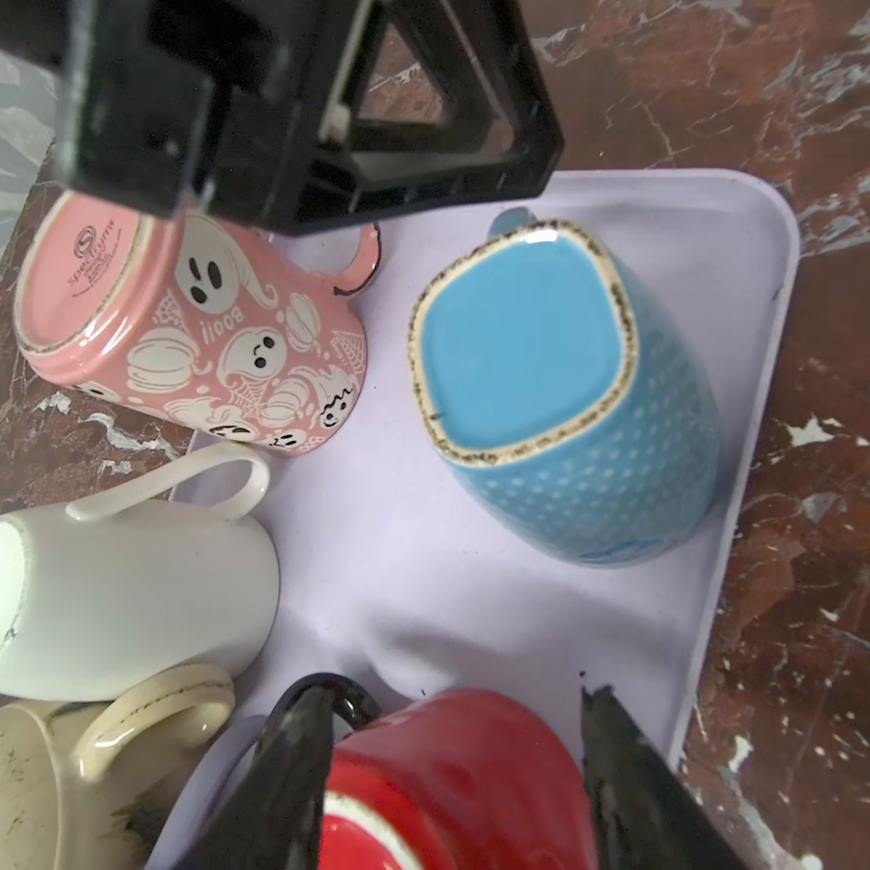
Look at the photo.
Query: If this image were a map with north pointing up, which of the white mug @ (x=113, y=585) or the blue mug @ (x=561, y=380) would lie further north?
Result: the blue mug
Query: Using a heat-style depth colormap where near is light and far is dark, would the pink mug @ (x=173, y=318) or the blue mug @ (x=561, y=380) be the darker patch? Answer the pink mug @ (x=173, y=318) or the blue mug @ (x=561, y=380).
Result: the pink mug
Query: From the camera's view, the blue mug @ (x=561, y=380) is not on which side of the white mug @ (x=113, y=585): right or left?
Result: left
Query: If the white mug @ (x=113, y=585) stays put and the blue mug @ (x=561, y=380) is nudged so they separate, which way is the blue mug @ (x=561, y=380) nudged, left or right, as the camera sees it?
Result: right
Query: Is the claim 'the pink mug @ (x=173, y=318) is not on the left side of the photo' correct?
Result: no
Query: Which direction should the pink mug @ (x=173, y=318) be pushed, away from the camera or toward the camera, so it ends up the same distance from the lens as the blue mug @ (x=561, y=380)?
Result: toward the camera
